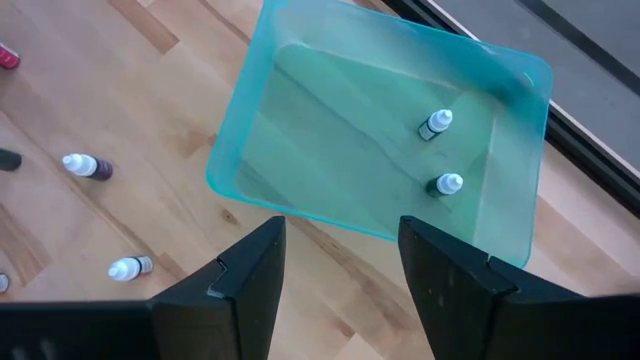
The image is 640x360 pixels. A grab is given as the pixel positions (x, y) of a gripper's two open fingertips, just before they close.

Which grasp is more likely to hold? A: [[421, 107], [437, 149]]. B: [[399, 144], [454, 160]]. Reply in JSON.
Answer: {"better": "A", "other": "misses"}

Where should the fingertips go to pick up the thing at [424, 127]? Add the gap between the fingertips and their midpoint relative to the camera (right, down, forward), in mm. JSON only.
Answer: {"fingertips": [[421, 155], [441, 101]], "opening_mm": 59, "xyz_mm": [108, -48, 312]}

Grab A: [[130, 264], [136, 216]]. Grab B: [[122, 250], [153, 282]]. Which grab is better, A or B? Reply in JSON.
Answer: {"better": "B", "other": "finger_hits_object"}

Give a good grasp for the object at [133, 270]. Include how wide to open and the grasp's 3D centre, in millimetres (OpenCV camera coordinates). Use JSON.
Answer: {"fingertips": [[109, 291], [164, 246]], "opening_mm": 55, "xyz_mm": [-151, 76, 270]}

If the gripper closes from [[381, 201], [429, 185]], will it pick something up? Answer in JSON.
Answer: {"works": false, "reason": "finger_hits_object"}

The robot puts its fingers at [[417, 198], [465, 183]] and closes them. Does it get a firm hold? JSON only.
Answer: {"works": true}

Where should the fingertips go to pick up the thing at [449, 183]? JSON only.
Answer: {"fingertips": [[431, 165], [446, 208]]}

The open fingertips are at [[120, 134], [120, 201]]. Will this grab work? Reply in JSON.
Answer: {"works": false, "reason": "misses"}

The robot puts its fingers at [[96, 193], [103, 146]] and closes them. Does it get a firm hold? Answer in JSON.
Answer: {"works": true}

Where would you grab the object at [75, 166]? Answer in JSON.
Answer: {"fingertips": [[94, 204], [95, 136]]}

